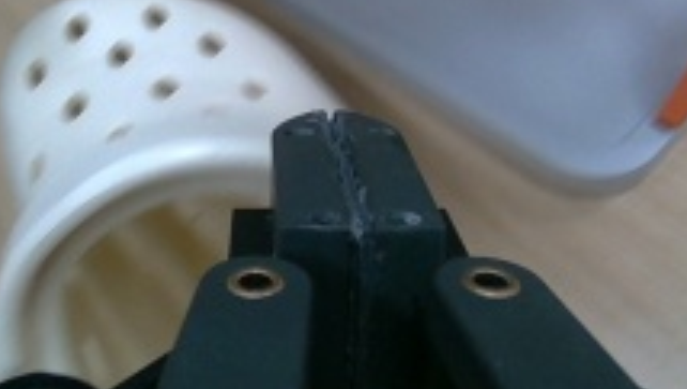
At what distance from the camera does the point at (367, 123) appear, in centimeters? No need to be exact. 12 cm
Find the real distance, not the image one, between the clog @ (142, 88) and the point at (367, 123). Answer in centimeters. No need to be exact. 9 cm
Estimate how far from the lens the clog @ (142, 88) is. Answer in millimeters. 182 mm
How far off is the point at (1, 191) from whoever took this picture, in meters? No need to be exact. 0.26 m
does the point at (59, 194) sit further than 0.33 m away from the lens No
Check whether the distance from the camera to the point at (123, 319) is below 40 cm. Yes
